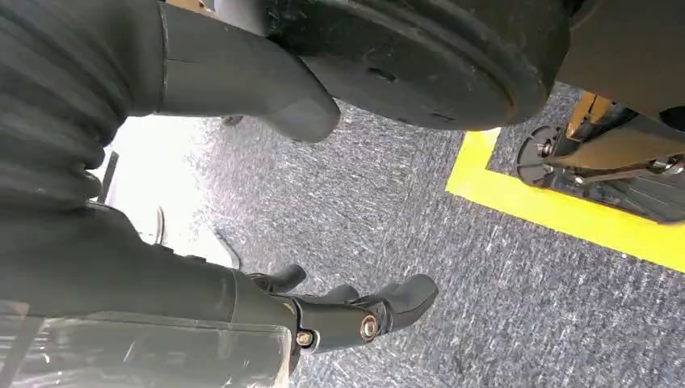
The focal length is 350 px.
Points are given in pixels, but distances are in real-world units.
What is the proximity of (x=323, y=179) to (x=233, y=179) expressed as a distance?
50.7 centimetres

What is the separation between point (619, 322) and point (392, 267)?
385 mm

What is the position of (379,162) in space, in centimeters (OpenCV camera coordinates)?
(8.6, -8.1, 82.4)

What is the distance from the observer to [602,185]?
49.0cm

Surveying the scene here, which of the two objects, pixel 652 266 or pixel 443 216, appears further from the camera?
pixel 443 216

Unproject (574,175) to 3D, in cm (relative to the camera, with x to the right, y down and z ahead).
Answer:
(32.8, -2.9, 49.0)

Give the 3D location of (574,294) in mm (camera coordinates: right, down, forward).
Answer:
(340, 144, 508)

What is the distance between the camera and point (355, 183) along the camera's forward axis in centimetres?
86.6

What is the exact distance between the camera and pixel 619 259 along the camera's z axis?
479 millimetres

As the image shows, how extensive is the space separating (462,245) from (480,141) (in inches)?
7.74

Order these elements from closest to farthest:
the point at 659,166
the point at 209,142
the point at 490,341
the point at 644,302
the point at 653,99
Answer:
the point at 653,99 < the point at 659,166 < the point at 644,302 < the point at 490,341 < the point at 209,142

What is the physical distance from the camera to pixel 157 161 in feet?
6.59

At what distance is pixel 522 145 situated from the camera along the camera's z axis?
0.58 meters

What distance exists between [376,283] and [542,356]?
1.106 ft

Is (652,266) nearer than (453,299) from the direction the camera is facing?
Yes

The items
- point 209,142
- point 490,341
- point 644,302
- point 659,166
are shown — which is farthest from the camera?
point 209,142

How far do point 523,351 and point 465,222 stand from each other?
22.7cm

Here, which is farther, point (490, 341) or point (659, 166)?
point (490, 341)

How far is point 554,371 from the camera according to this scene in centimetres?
50.7

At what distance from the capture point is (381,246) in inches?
30.46

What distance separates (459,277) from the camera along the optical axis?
63.7cm

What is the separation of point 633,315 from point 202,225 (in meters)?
1.36

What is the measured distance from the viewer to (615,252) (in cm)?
48.3
